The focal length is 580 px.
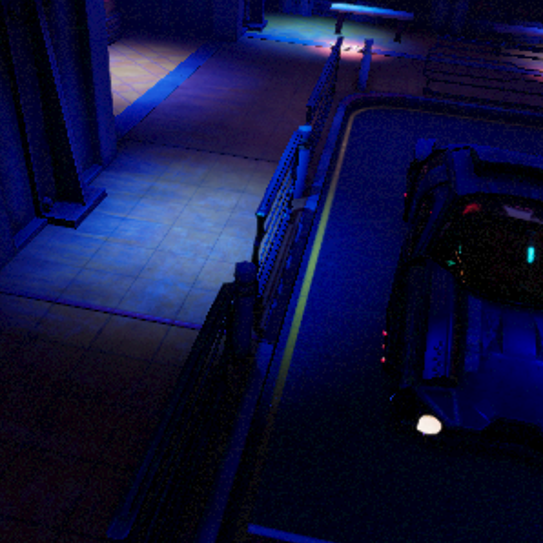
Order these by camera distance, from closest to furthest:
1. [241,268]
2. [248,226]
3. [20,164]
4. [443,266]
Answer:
[241,268]
[443,266]
[20,164]
[248,226]

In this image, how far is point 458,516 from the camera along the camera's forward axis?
4.91 meters

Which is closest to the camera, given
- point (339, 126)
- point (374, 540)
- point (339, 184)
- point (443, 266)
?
point (374, 540)

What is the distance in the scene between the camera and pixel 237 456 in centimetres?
503

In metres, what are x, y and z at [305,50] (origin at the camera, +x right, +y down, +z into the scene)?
(0.90, -5.96, 17.68)

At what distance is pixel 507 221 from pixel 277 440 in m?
3.22

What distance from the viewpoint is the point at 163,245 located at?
316 inches

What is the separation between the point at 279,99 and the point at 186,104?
215cm

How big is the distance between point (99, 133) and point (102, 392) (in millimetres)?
5283

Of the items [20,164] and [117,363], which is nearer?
[117,363]

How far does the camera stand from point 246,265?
5.71 m

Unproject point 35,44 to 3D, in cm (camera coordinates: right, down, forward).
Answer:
(-286, -264, 755)

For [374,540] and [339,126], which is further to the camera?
[339,126]

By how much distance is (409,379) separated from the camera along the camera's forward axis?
512 centimetres

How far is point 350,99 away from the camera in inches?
560

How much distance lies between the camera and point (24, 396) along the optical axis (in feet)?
17.8

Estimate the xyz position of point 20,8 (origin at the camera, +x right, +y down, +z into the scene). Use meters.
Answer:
(-2.89, -2.93, 7.26)

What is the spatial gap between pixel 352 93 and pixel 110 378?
1079cm

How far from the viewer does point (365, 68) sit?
14609 mm

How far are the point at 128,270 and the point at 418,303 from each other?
145 inches

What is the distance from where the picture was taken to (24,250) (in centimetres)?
762

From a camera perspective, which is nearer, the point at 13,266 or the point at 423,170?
the point at 13,266

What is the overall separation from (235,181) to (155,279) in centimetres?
318
